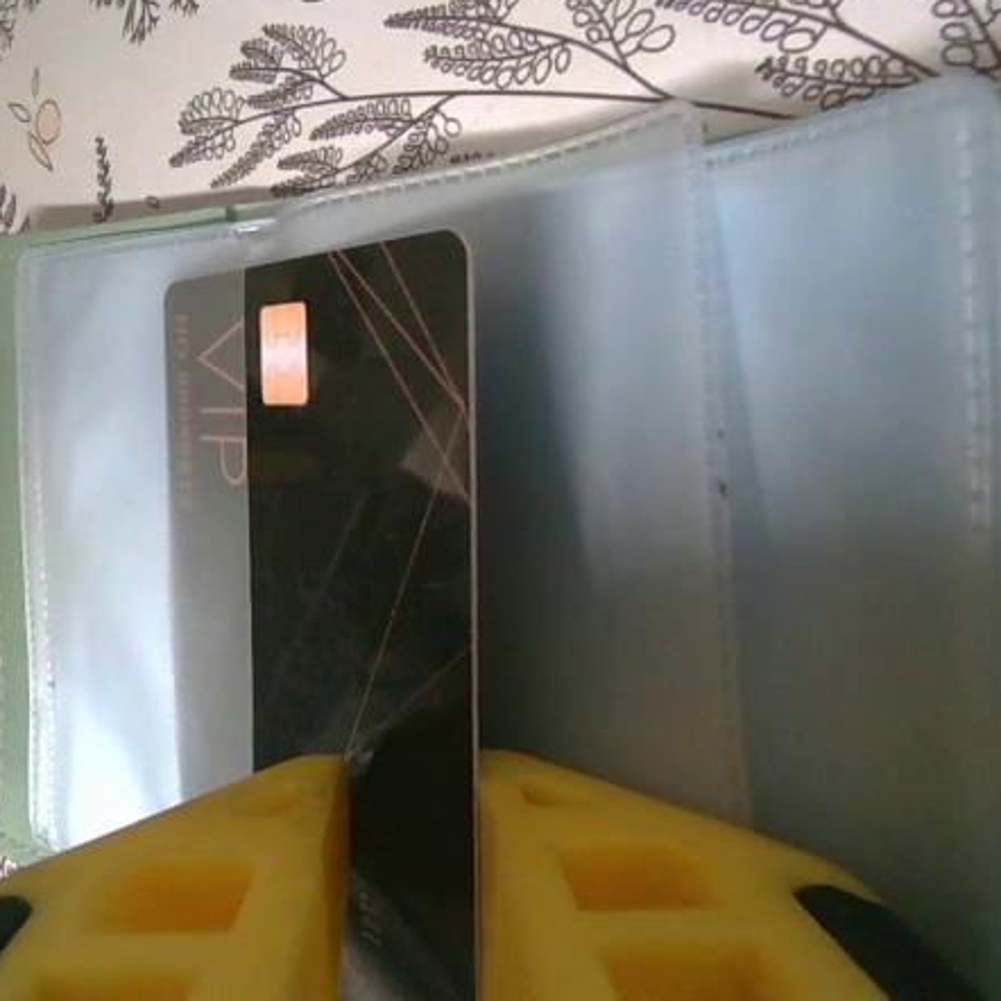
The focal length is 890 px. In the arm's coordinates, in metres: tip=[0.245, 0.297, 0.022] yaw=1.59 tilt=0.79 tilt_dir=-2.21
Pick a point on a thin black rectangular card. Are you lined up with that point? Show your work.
Thin black rectangular card: pixel (358, 524)
Where the gripper would land, going straight down: (409, 793)
Error right in the image ~ -0.002 m
Error up in the image ~ 0.028 m
Image right, in the arm's axes = (cos(yaw), sin(yaw)) = (cos(1.59), sin(1.59)) = (-0.019, 1.000)
Image up, in the arm's axes = (-sin(yaw), cos(yaw)) = (-1.000, -0.019)
Move = error right * image right + error up * image up = -0.002 * (-0.019, 1.000) + 0.028 * (-1.000, -0.019) = (-0.028, -0.003) m
New position = tip + move = (0.245, 0.297) + (-0.028, -0.003) = (0.217, 0.294) m
Distance to move = sqrt((-0.028)**2 + (-0.003)**2) = 0.028 m
Lined up (within 0.02 m)? 0.028 >= 0.02, so no
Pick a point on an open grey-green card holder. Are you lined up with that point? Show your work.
Open grey-green card holder: pixel (10, 413)
Where the gripper would land, going straight down: (409, 793)
Error right in the image ~ -0.090 m
Error up in the image ~ 0.045 m
Image right, in the arm's axes = (cos(yaw), sin(yaw)) = (cos(1.59), sin(1.59)) = (-0.019, 1.000)
Image up, in the arm's axes = (-sin(yaw), cos(yaw)) = (-1.000, -0.019)
Move = error right * image right + error up * image up = -0.090 * (-0.019, 1.000) + 0.045 * (-1.000, -0.019) = (-0.043, -0.091) m
New position = tip + move = (0.245, 0.297) + (-0.043, -0.091) = (0.202, 0.206) m
Distance to move = sqrt((-0.043)**2 + (-0.091)**2) = 0.101 m
Lined up (within 0.02 m)? 0.101 >= 0.02, so no
